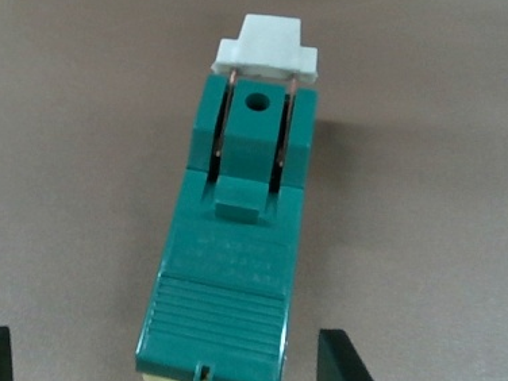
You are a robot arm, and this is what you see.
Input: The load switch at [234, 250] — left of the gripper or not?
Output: No
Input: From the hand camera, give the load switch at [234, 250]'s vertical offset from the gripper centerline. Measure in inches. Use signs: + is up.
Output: 1.3
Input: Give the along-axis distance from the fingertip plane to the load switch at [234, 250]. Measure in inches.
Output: 0.3
